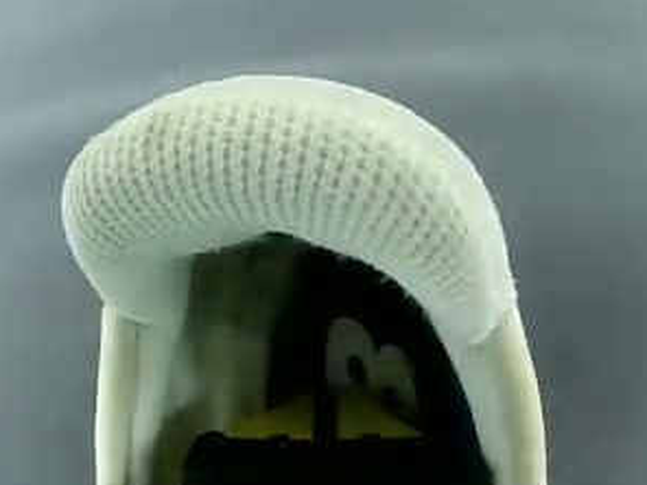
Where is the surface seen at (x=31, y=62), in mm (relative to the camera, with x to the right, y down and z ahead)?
(-140, -83, 176)

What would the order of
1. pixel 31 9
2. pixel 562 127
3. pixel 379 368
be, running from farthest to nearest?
1. pixel 31 9
2. pixel 562 127
3. pixel 379 368

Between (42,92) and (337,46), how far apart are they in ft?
0.434

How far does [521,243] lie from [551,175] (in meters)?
0.029

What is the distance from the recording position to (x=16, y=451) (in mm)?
144

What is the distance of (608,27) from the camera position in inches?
6.41

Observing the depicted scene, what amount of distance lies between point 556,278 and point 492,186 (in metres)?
0.039

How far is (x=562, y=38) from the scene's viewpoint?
0.162 m

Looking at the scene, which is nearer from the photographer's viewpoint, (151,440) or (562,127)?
(151,440)

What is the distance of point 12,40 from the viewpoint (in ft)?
0.591

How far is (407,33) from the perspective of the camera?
16.6 cm

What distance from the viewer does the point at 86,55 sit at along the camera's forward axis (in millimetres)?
173

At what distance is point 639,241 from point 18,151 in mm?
256

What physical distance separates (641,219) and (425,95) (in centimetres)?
9.7

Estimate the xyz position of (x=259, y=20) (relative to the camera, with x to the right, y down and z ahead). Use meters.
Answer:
(-0.026, -0.089, 0.170)

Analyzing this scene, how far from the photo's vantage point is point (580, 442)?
13.4cm

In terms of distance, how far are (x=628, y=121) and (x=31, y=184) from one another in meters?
0.247

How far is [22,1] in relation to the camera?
0.609ft

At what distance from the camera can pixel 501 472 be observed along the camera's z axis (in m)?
0.067

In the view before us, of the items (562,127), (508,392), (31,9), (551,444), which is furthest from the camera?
(31,9)

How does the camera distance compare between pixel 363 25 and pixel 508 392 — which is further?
pixel 363 25

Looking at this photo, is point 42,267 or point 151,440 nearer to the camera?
point 151,440

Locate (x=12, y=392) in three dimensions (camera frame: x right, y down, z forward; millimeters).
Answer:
(-125, 62, 148)
